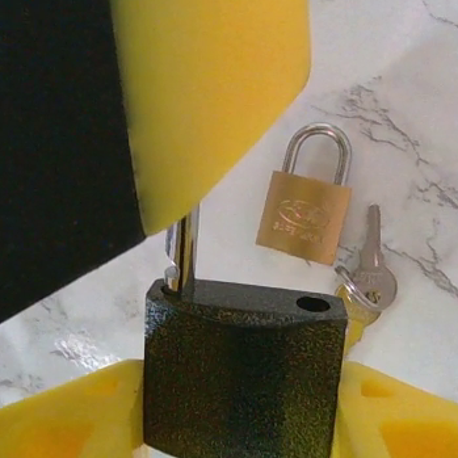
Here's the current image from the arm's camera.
With equal real widths, which would appear wider in the image: the black padlock at 247,399 or the small brass padlock at 302,211? -> the black padlock
Suppose one were moved onto the camera's line of sight to the other, both keeping their distances. Which of the small brass padlock at 302,211 or the black padlock at 247,399 would do the blocking? -> the black padlock
Suppose the photo fades out column by column, beginning on the right. Is the small brass padlock at 302,211 gone before the middle of the picture? -> yes
